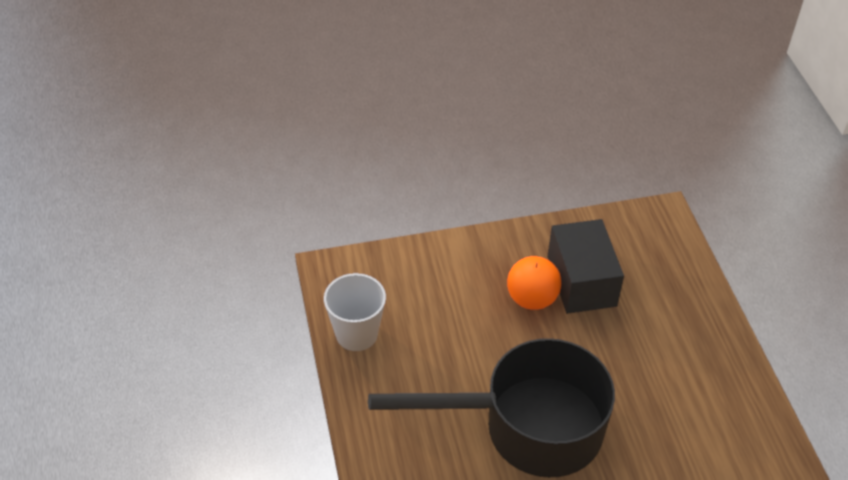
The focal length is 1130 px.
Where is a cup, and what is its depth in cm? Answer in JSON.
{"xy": [355, 305], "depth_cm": 170.7}
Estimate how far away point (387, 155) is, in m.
2.883
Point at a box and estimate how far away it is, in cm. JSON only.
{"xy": [585, 266], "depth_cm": 170.1}
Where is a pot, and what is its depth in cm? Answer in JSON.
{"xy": [536, 404], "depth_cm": 162.4}
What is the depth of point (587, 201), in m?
2.784
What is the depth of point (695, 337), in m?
1.711
